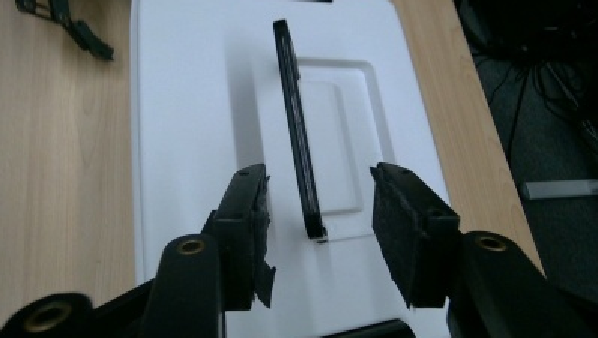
Operator: What is the true 3D distance from the slim black handle at [298, 128] to the point at [459, 41]?
Robot: They're about 41.9 centimetres apart.
Operator: Find the depth of the slim black handle at [298, 128].
Robot: The depth is 16.1 centimetres.
Operator: The point at [597, 167] and the point at [199, 200]: which one is nearer to the camera?
Robot: The point at [199, 200] is closest.
Operator: please estimate depth for the point at [486, 262]
Robot: I'd say 6.3 centimetres.
